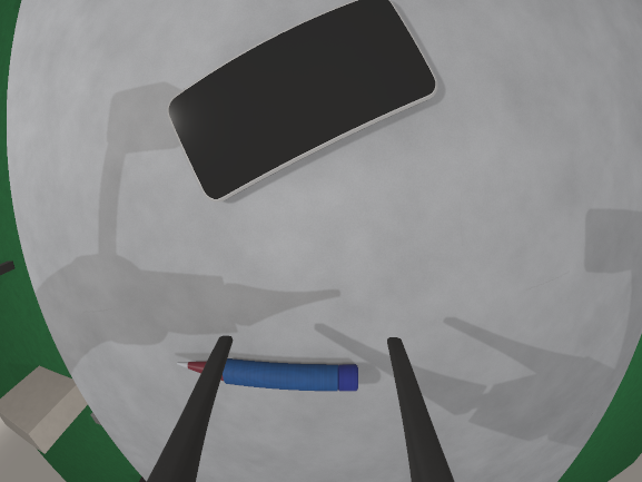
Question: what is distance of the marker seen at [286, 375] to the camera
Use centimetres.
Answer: Approximately 17.8 cm.

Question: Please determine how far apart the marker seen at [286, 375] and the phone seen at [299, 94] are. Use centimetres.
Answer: Approximately 16.8 cm.

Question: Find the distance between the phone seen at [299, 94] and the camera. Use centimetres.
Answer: Approximately 13.9 cm.

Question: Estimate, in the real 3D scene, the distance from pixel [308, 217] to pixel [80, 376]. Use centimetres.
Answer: Approximately 31.4 cm.

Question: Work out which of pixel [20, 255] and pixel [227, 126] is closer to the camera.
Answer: Pixel [227, 126].

